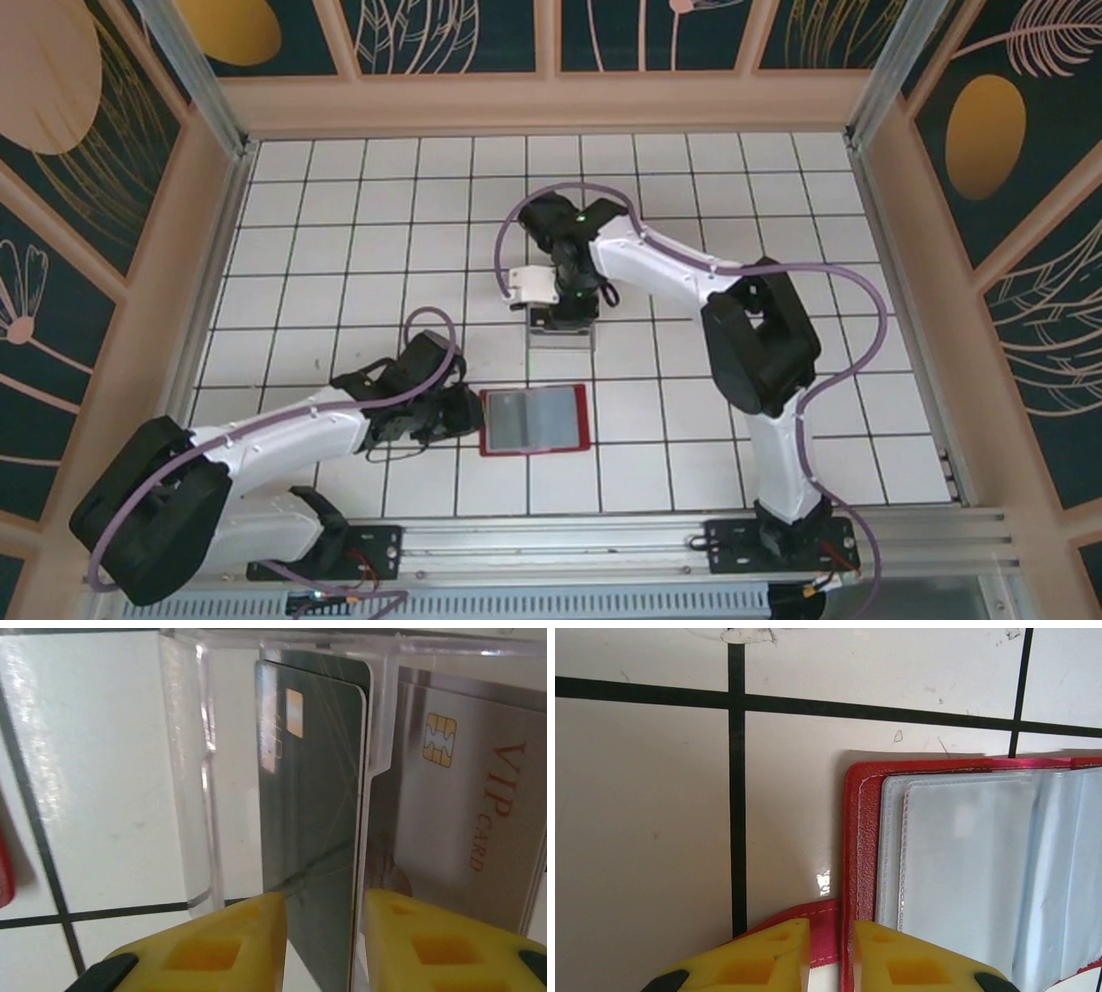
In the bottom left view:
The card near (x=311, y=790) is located 2.8cm from the end effector's fingertips.
